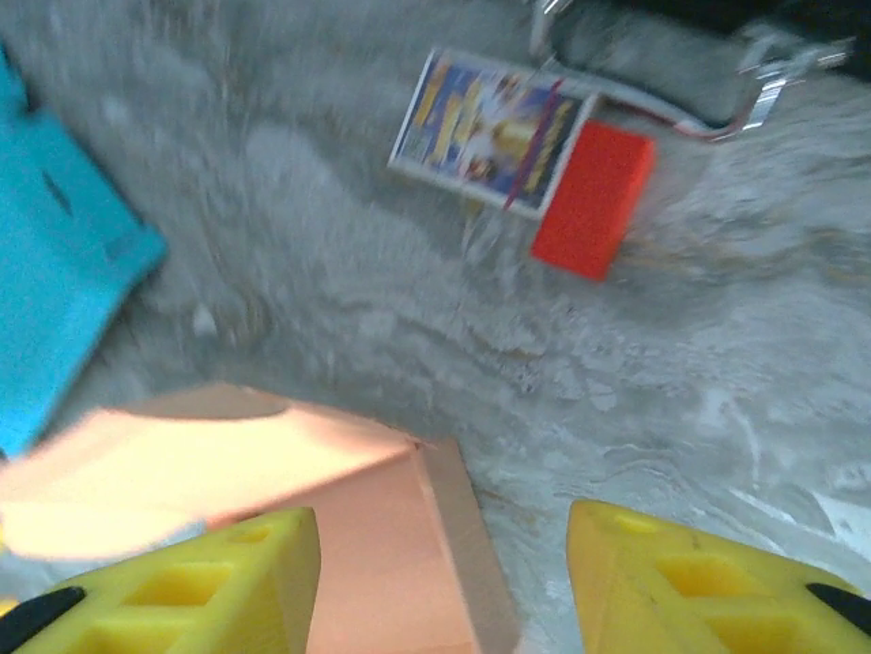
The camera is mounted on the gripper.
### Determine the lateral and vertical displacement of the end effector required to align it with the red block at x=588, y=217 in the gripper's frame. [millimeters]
right by 61 mm, then up by 20 mm

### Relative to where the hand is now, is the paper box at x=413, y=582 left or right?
left

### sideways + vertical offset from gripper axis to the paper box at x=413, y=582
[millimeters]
left by 14 mm, then down by 175 mm

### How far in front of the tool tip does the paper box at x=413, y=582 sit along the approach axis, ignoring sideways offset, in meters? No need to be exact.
0.13 m

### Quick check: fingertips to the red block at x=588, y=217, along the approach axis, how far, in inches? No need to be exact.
6 in

